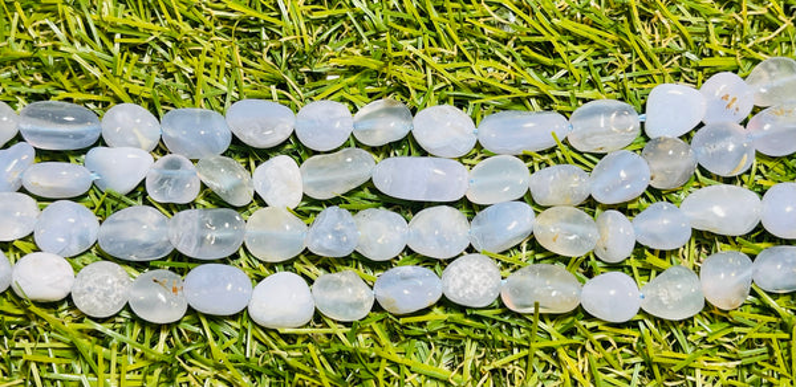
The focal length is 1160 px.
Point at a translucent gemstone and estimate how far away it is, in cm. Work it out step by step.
Location: (421, 179)
Endpoints: (373, 175), (467, 180)
Span in the image = sqrt((467 - 373)**2 + (180 - 175)**2) = 94 px
Actual span ~ 1.3 cm
Distance = focal length * actual span / span in the image = 1160 * 1.3 / 94 = 16.0 cm
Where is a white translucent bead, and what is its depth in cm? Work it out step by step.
Location: (602, 126)
Endpoints: (567, 135), (638, 121)
Span in the image = sqrt((638 - 567)**2 + (135 - 121)**2) = 72 px
Actual span ~ 1.0 cm
Distance = focal length * actual span / span in the image = 1160 * 1.0 / 72 = 16.1 cm
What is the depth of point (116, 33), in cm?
16.4
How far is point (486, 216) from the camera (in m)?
0.160
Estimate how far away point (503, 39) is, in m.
0.165
